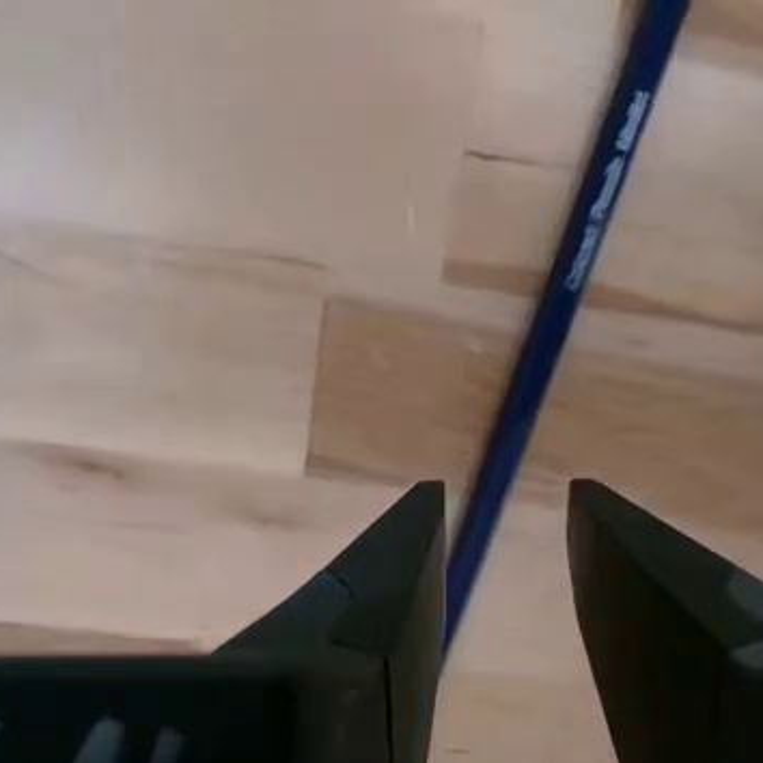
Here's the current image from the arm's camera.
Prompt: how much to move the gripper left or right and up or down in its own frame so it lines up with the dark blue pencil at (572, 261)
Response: Move 13 mm right and 31 mm up.

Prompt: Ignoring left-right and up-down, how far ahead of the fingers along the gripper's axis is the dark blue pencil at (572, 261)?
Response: 39 mm ahead.

